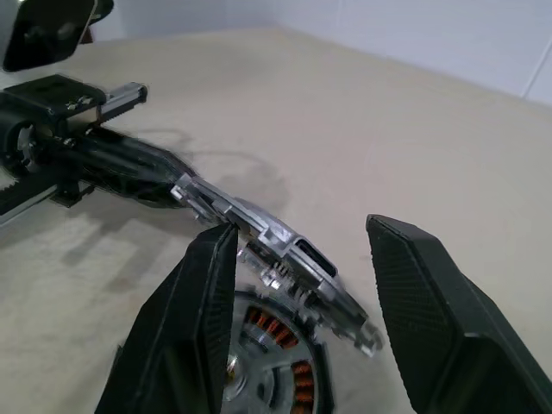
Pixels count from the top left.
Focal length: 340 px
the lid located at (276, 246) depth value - 12.2 cm.
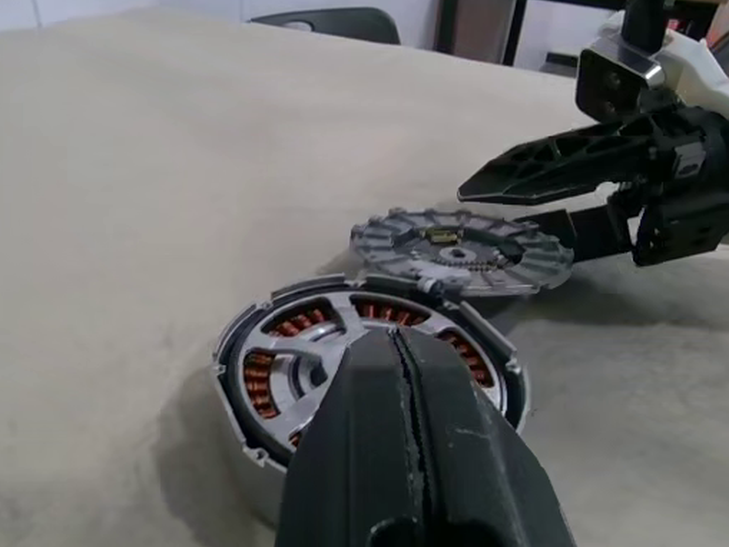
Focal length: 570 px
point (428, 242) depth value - 24.5 cm.
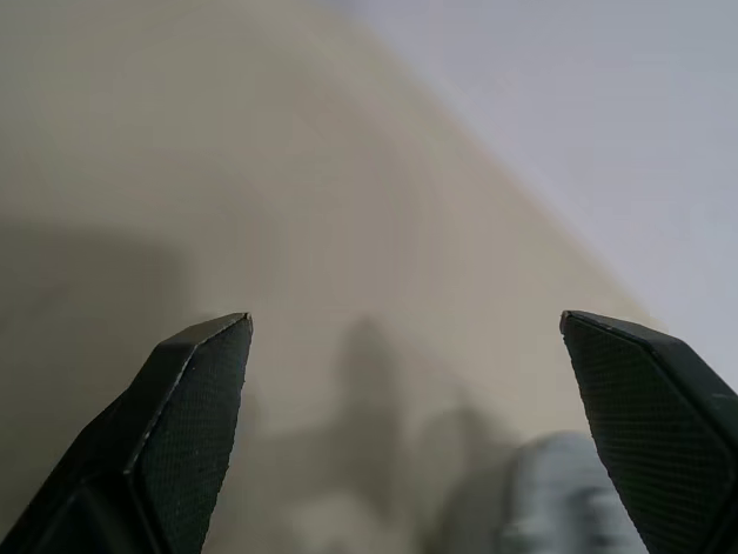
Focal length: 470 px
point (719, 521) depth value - 5.9 cm.
